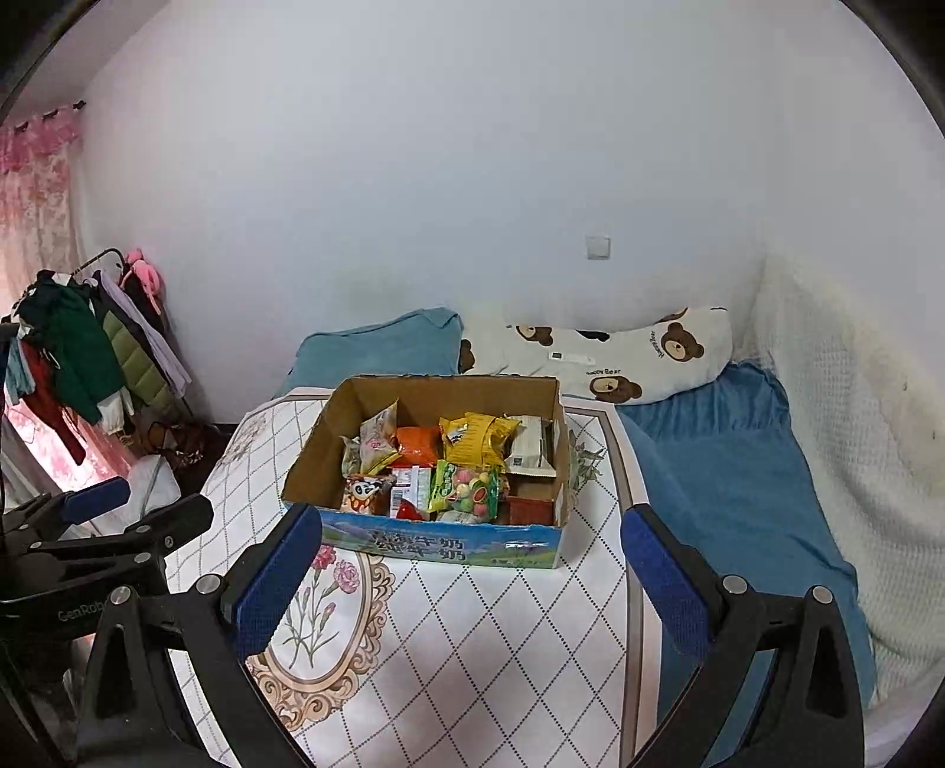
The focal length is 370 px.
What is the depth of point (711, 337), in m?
1.059
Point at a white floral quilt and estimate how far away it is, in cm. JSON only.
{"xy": [502, 638], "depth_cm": 35.3}
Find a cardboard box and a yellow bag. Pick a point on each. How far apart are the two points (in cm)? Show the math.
Cardboard box: at (449, 546), depth ≈ 39.1 cm
Yellow bag: at (479, 436), depth ≈ 48.3 cm
Difference in the image plane ≈ 12.1 cm
Depth difference = 48.3 - 39.1 = 9.2 cm
Straight-line distance = √(difference in the image plane² + depth difference²) = √(12.1² + 9.2²) = 15.2 cm
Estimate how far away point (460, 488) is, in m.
0.451
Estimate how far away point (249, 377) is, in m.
1.702
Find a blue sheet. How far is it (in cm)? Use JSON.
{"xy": [727, 484], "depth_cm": 79.6}
